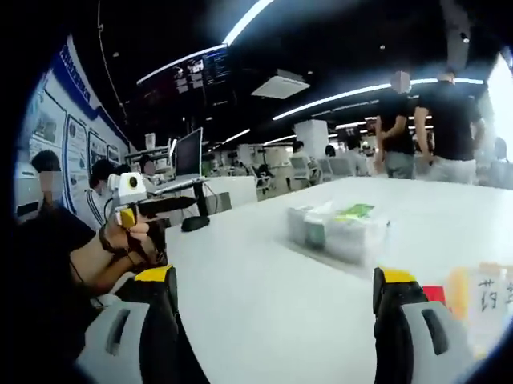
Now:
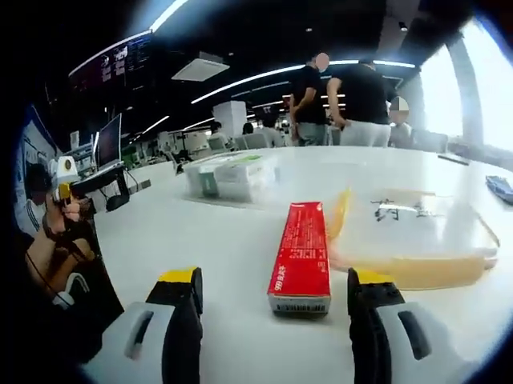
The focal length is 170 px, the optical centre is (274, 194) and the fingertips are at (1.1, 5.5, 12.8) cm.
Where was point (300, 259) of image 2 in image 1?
out of view
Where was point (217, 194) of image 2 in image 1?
[323, 247]
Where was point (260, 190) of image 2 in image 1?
[373, 252]
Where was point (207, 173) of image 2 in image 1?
[314, 223]
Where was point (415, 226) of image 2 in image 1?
out of view
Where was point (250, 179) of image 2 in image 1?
[366, 242]
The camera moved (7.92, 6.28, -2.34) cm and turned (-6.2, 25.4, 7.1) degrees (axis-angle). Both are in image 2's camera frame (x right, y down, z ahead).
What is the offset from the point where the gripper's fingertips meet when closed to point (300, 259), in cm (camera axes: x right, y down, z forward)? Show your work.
In image 1: out of view, so can't triangulate
Depth by eye ≈ 12.1 cm
Right of the camera ≈ 2.0 cm
Down from the camera ≈ 5.0 cm
From the fingertips = (right, down, depth) − fingertips = (2.0, 5.0, 12.1) − (1.1, 5.5, 12.8) = (0.9, -0.5, -0.7) cm
Is that point where the fingertips would close? yes
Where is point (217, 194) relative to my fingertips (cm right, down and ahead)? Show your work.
In image 1: (323, 247)
Lens distortion: too large to triangulate
Depth by eye ≈ 33.2 cm
Right of the camera ≈ -11.5 cm
Down from the camera ≈ -0.1 cm
From the fingertips = (right, down, depth) − fingertips = (-11.5, -0.1, 33.2) − (1.1, 5.5, 12.8) = (-12.6, -5.6, 20.4) cm
Is that point where the fingertips would close? no
